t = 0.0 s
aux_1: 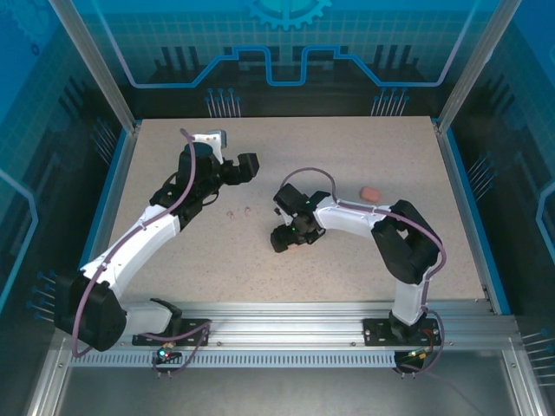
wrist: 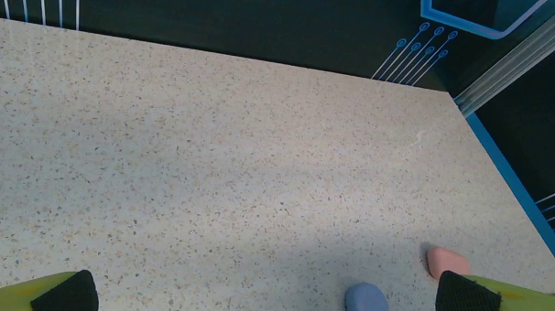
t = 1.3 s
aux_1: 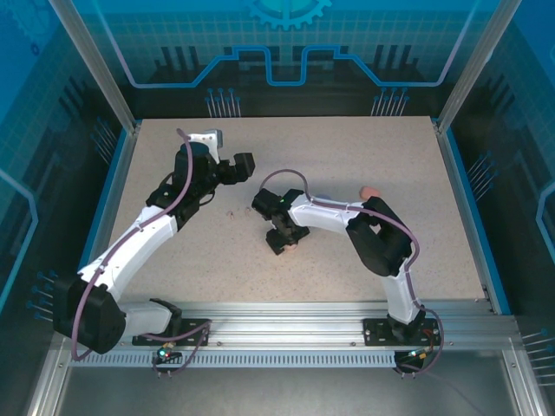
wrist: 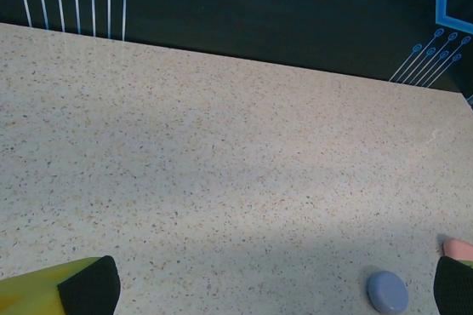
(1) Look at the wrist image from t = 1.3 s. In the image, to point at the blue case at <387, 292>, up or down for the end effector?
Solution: down
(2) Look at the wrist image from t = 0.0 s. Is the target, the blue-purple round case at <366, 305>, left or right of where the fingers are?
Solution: right
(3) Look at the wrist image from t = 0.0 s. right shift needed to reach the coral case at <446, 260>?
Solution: yes
